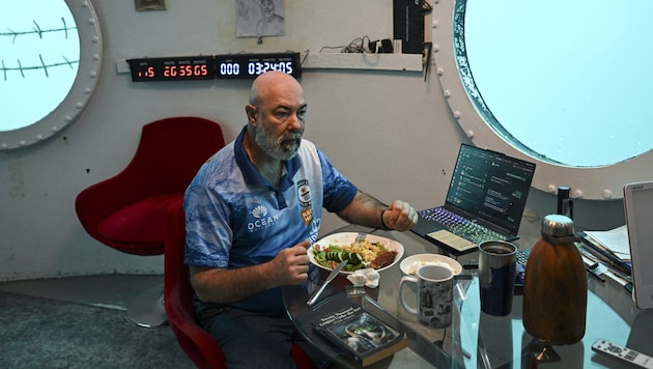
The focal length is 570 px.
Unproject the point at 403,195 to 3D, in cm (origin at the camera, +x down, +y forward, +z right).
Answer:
(5, 268, 36)

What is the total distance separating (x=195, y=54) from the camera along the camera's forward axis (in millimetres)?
2828

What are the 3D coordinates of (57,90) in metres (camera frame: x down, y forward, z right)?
(-0.49, 2.99, -1.40)

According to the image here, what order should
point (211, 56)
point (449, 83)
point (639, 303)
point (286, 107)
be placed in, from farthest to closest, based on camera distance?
point (211, 56) → point (449, 83) → point (286, 107) → point (639, 303)

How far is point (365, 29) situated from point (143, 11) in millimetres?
1121

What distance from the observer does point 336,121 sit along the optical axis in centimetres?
271

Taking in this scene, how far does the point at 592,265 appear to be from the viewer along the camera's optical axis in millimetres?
1591

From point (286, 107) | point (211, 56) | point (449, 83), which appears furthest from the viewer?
point (211, 56)

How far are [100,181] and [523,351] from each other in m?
2.44

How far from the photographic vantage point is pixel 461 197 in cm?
199

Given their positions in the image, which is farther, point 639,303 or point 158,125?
point 158,125

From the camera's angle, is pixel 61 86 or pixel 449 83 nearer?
pixel 449 83

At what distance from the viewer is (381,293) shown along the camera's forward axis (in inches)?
59.7

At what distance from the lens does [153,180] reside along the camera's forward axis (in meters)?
2.95

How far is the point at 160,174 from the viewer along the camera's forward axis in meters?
2.95

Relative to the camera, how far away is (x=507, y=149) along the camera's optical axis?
2213 millimetres

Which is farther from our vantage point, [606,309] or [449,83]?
[449,83]

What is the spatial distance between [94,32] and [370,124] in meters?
1.43

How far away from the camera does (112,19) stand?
2.84m

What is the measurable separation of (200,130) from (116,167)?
552 mm

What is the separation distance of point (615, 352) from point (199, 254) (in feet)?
3.47

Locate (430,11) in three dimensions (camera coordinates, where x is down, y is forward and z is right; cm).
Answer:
(-70, 232, 42)

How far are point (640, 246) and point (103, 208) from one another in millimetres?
2299
